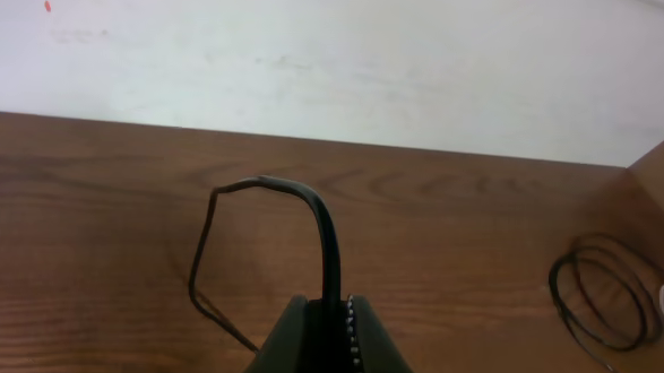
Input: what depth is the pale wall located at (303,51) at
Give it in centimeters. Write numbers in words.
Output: Fifty-three centimetres.
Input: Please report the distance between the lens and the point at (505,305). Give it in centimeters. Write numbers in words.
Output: Fifty-seven centimetres.
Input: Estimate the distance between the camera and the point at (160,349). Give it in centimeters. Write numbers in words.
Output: Thirty-nine centimetres.
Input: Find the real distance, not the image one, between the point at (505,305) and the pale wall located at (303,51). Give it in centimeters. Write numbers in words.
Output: Forty-nine centimetres.
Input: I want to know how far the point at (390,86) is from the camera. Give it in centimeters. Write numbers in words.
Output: Sixty-one centimetres.
